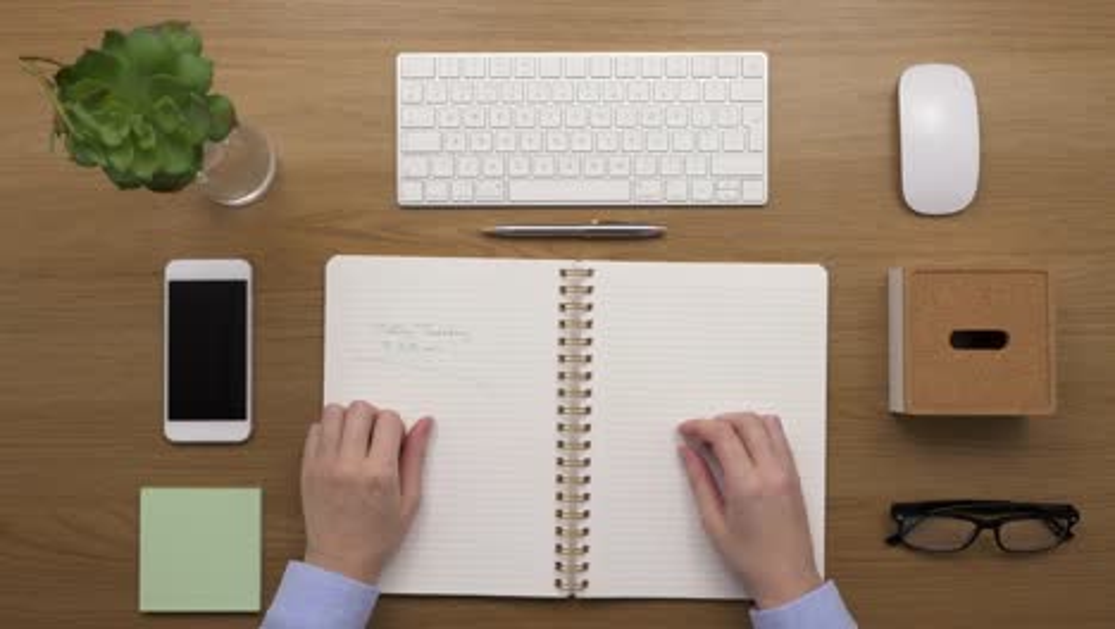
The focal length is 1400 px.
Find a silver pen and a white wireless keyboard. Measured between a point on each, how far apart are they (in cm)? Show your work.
Silver pen: at (577, 229), depth: about 105.7 cm
White wireless keyboard: at (582, 129), depth: about 105.4 cm
Difference across the image: about 7.5 cm
Depth difference = 105.7 - 105.4 = 0.3 cm
Distance = sqrt(difference across the image^2 + depth difference^2) = sqrt(7.5^2 + 0.3^2) = 7.5 cm
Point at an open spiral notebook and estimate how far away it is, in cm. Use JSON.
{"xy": [572, 408], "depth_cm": 105.8}
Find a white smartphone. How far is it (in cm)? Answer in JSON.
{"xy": [208, 351], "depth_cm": 106.3}
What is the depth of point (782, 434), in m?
1.049
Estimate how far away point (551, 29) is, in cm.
106.6
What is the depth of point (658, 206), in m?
1.059
